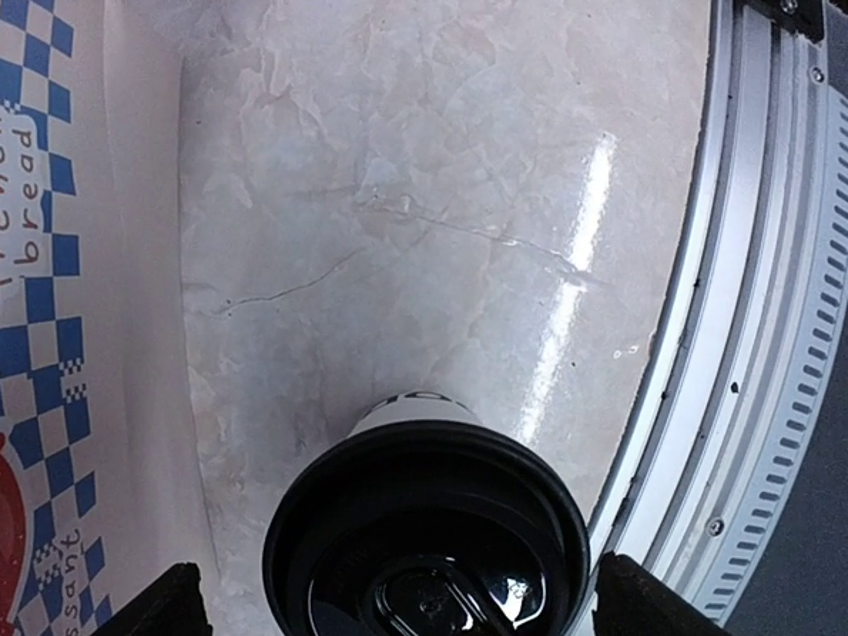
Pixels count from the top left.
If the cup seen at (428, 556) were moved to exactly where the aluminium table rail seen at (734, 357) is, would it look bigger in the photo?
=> no
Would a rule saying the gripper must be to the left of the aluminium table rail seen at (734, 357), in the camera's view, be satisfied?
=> yes
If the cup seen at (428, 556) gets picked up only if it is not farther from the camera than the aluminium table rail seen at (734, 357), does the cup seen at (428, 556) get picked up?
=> yes
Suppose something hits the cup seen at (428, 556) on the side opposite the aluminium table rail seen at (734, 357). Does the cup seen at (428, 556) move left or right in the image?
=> right
